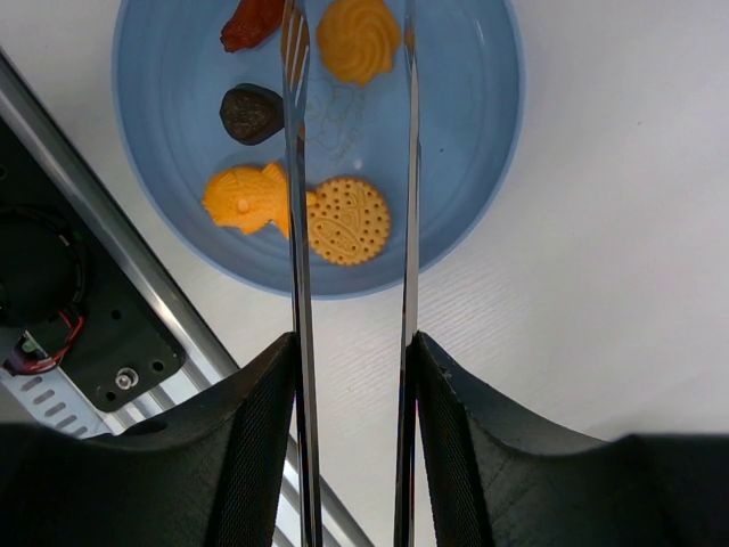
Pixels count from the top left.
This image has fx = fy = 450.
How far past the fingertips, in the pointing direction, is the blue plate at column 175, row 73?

It's 14.5 centimeters.

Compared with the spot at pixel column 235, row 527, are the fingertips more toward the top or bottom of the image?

The fingertips are closer to the top edge than the spot at pixel column 235, row 527.

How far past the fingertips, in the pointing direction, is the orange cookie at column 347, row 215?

It's 9.8 centimeters.

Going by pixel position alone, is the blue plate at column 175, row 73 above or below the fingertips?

The blue plate at column 175, row 73 appears above the fingertips in the frame.

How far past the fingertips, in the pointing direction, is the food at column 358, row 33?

It's 14.8 centimeters.

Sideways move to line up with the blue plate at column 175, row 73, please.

Maybe 9.2 centimeters to the left.

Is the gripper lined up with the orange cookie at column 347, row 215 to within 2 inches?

Yes.

